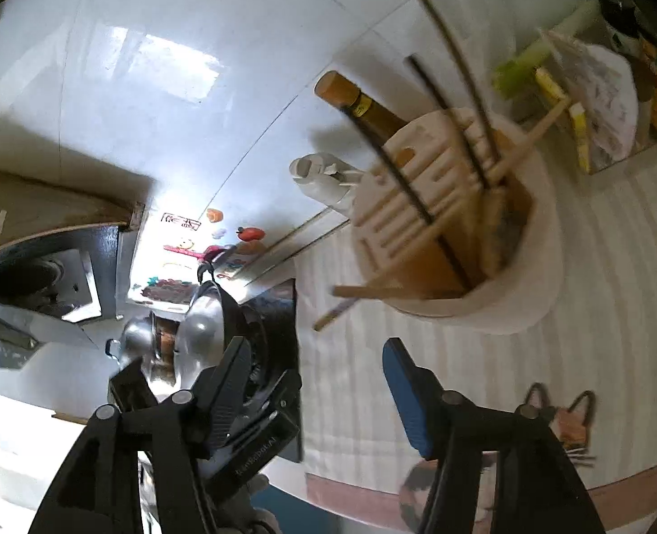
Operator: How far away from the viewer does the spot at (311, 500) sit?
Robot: 39.8 cm
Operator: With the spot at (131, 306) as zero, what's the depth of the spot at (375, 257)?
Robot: -72.7 cm
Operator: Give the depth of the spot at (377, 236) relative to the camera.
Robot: 18.5 cm
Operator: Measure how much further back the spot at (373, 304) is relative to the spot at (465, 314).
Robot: 29.2 cm
